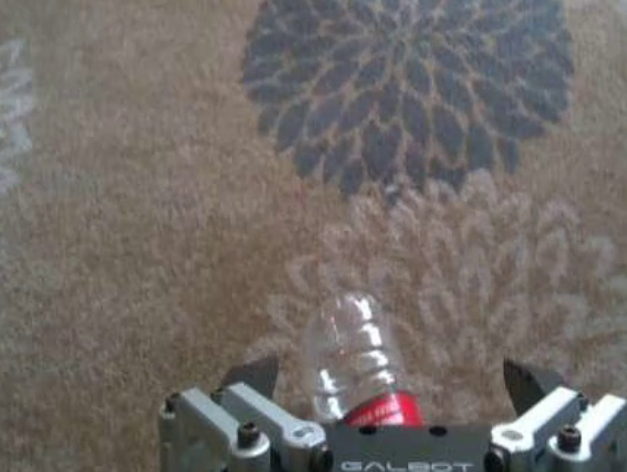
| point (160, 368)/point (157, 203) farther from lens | point (157, 203) |
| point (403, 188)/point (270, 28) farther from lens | point (270, 28) |
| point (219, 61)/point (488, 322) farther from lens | point (219, 61) |
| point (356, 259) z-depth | 15.6 in |
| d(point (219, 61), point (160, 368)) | 11.1 in |
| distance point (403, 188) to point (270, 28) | 9.6 in |
